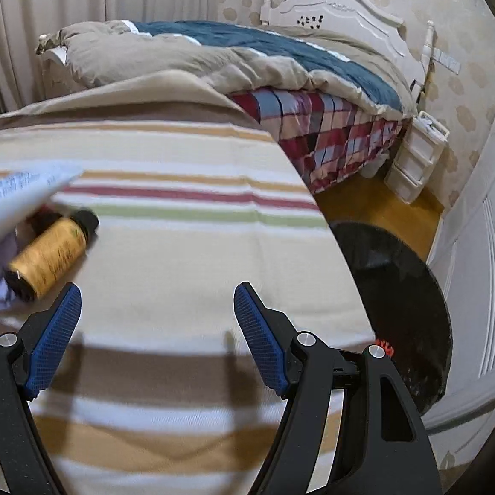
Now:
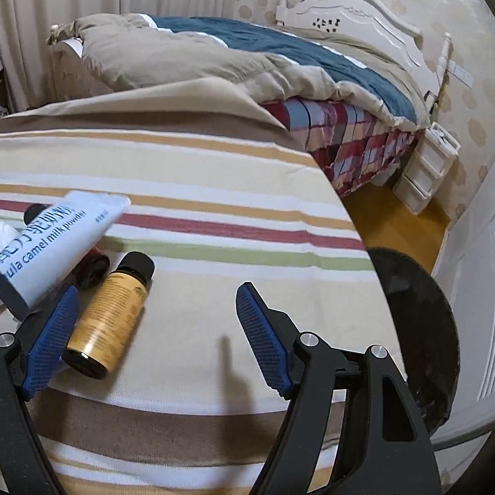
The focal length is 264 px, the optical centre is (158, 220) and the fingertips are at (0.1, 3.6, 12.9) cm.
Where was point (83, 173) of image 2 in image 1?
[55, 157]
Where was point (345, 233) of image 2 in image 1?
[295, 196]
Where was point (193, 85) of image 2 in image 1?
[154, 77]
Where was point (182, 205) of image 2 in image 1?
[138, 177]
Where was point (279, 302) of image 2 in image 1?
[219, 253]
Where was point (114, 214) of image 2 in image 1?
[64, 179]
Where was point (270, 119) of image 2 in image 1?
[228, 103]
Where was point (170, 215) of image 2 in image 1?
[125, 185]
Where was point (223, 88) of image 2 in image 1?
[181, 78]
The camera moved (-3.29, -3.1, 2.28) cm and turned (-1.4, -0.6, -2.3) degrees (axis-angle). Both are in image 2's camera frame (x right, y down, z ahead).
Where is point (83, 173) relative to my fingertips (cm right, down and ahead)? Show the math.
Same point in image 1: (55, 157)
Lens distortion: too large to triangulate
Estimated depth ≈ 21.9 cm
Right of the camera ≈ -6.5 cm
Down from the camera ≈ -4.1 cm
Offset = (right, down, depth) - fingertips = (-6.5, -4.1, 21.9) - (0.1, 3.6, 12.9) = (-6.6, -7.7, 9.0) cm
Between the fingers? no
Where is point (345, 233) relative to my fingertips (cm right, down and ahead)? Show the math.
Same point in image 1: (295, 196)
Lens distortion: too large to triangulate
Estimated depth ≈ 17.6 cm
Right of the camera ≈ 15.2 cm
Down from the camera ≈ 1.1 cm
Offset = (right, down, depth) - fingertips = (15.2, 1.1, 17.6) - (0.1, 3.6, 12.9) = (15.1, -2.5, 4.7) cm
Between the fingers? no
